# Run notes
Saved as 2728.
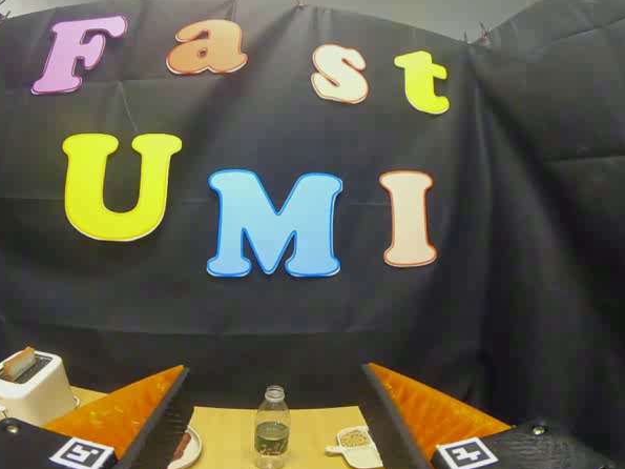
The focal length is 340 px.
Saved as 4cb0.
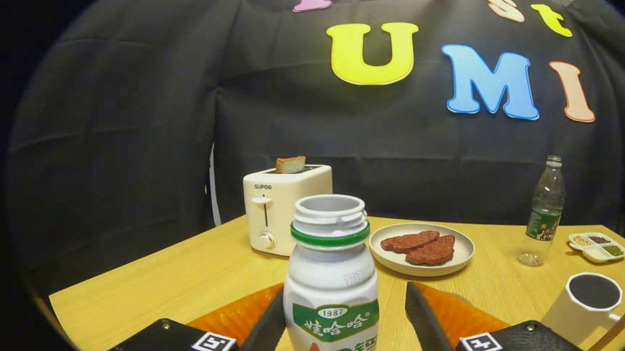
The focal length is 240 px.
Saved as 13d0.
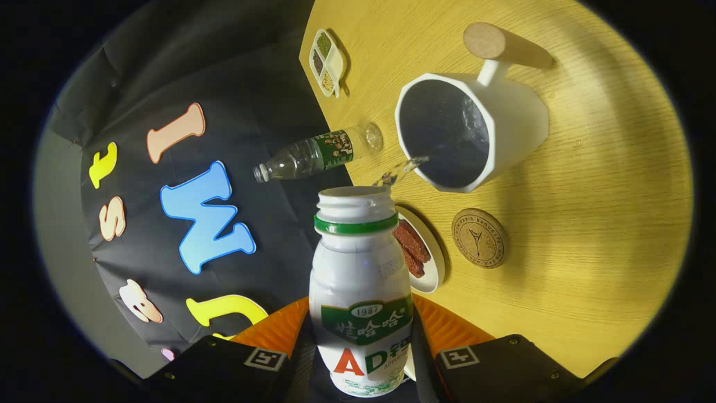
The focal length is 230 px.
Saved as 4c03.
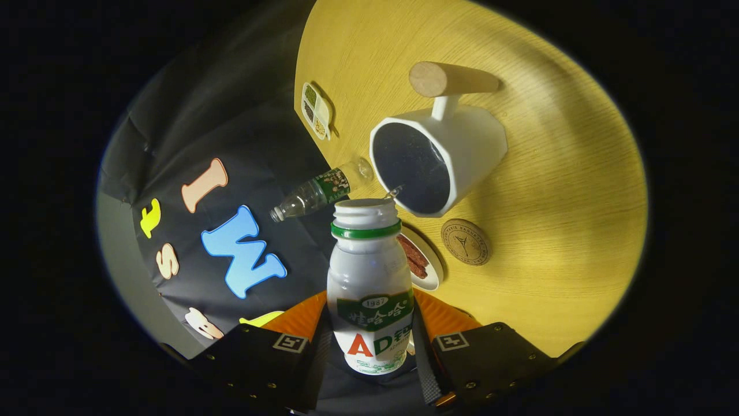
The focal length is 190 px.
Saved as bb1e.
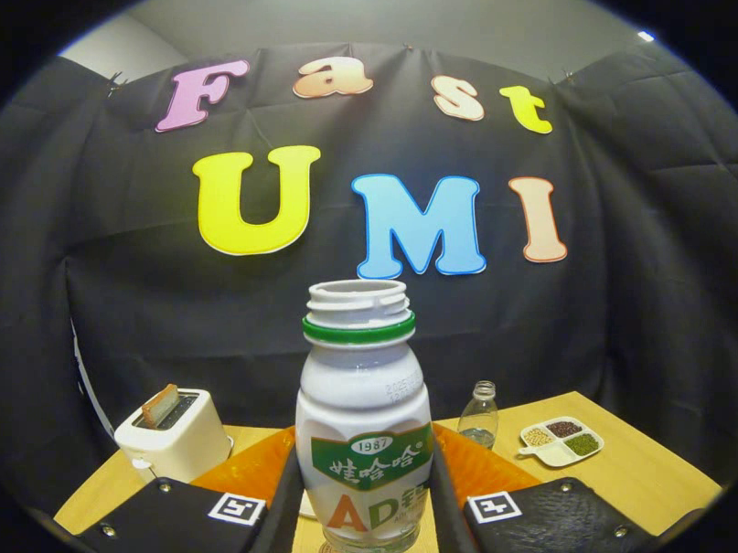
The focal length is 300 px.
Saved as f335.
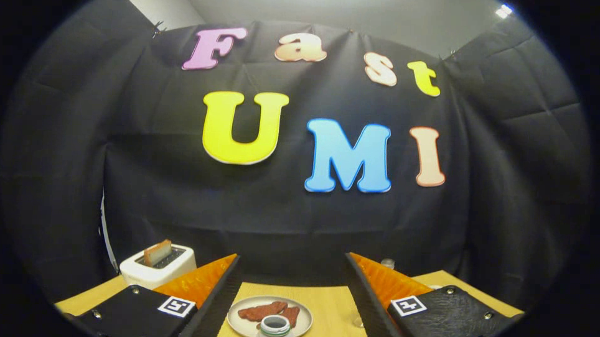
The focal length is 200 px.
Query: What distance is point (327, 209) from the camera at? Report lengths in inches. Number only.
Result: 26.7
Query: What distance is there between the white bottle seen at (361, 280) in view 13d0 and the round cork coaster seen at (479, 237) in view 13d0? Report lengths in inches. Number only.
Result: 9.2
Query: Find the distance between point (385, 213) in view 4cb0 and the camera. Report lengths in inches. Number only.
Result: 27.2
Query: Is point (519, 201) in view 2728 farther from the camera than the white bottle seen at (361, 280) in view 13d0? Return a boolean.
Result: true
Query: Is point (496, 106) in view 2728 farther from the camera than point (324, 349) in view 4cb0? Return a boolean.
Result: true
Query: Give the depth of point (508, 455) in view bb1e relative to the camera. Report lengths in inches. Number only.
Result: 16.3
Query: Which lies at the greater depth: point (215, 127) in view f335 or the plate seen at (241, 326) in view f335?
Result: point (215, 127) in view f335
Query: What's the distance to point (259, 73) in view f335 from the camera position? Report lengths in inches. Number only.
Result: 29.1
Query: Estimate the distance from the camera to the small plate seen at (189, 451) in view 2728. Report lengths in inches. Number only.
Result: 20.0
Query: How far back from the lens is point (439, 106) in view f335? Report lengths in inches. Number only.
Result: 33.0
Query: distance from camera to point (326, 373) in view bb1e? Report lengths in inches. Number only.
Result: 3.7
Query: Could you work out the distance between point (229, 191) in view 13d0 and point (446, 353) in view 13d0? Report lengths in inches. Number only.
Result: 29.0
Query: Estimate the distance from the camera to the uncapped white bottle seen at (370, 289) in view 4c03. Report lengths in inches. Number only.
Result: 3.7
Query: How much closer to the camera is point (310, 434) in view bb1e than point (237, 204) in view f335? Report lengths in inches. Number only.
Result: 21.7
